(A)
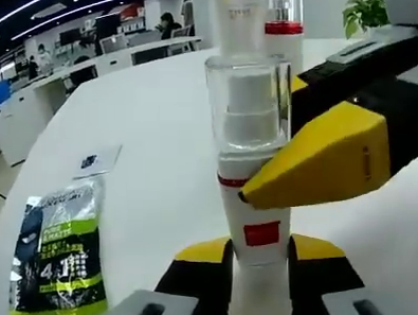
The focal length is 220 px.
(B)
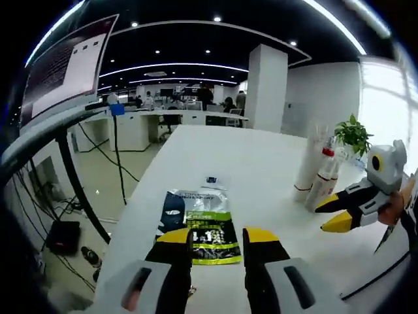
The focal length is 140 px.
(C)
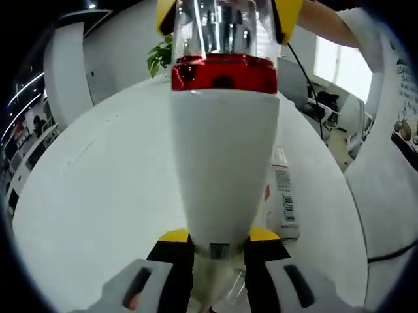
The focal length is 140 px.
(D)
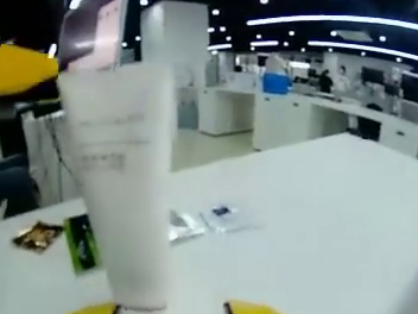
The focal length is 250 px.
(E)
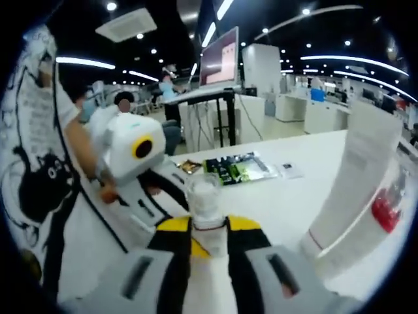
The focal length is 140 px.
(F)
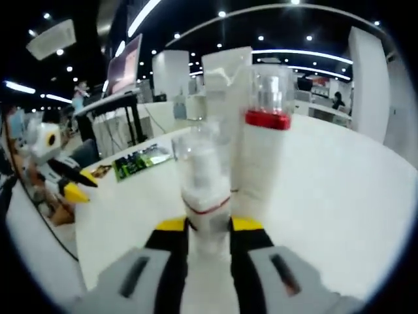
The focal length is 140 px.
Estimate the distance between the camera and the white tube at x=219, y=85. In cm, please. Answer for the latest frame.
about 12.0 centimeters
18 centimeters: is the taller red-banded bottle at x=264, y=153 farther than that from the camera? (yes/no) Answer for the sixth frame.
no
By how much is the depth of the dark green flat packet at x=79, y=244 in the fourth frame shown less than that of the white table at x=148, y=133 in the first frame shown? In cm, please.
6.2 centimeters
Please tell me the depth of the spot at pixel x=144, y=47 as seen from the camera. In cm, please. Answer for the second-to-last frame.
about 279.0 centimeters
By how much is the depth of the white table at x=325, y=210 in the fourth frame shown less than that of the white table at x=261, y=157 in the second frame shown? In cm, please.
15.0 centimeters
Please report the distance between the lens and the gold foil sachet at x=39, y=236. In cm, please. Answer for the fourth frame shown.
about 25.6 centimeters
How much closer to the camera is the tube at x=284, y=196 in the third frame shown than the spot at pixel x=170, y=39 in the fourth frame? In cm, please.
395.2 centimeters
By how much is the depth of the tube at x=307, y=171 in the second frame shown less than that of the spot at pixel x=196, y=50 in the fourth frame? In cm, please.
407.8 centimeters
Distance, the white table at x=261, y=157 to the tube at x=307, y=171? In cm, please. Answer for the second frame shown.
about 26.6 centimeters
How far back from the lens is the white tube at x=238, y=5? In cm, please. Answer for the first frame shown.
about 16.1 centimeters
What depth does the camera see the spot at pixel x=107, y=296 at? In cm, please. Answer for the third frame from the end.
about 18.6 centimeters
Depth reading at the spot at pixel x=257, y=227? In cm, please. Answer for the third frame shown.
about 9.6 centimeters
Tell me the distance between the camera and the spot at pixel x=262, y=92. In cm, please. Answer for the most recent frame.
about 9.3 centimeters
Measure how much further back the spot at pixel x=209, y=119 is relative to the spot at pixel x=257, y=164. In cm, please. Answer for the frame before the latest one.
about 128.9 centimeters
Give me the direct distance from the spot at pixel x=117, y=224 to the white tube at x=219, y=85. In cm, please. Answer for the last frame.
about 23.0 centimeters
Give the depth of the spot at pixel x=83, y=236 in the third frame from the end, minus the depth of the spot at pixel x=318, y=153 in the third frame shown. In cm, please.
5.4 centimeters
